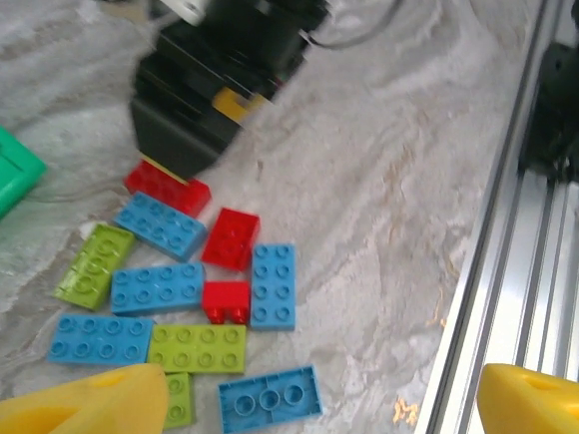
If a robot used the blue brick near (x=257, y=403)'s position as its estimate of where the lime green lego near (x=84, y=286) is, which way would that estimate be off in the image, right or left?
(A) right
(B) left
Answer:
(A)
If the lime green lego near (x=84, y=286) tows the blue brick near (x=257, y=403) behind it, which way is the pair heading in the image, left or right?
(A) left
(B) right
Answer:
(A)
